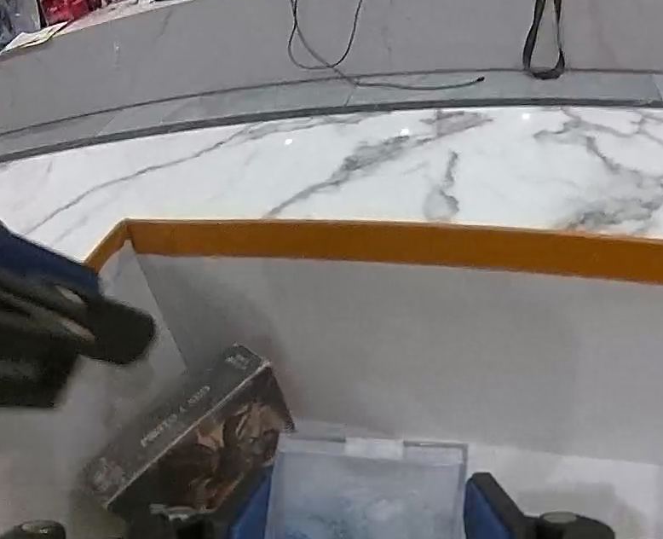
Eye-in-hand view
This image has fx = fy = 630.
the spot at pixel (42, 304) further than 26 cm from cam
no

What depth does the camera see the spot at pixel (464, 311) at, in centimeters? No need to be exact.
about 22 cm

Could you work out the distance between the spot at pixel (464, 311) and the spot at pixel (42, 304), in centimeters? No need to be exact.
about 14 cm

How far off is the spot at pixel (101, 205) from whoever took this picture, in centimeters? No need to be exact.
about 53 cm

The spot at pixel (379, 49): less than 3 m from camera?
yes

